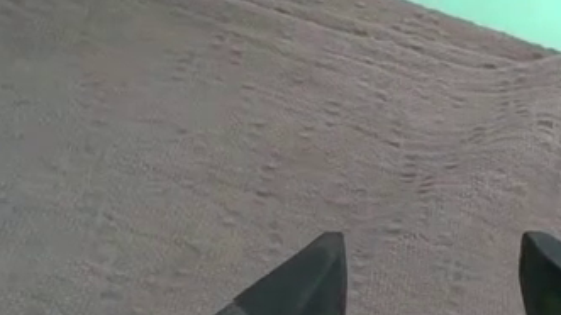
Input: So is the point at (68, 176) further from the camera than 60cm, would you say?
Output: nope
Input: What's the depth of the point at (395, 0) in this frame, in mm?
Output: 314mm
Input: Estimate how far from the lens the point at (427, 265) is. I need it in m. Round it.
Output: 0.24m
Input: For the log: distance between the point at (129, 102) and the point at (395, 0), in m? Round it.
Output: 0.16m
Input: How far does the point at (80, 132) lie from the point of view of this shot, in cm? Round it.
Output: 26cm
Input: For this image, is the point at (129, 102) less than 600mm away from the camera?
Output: yep
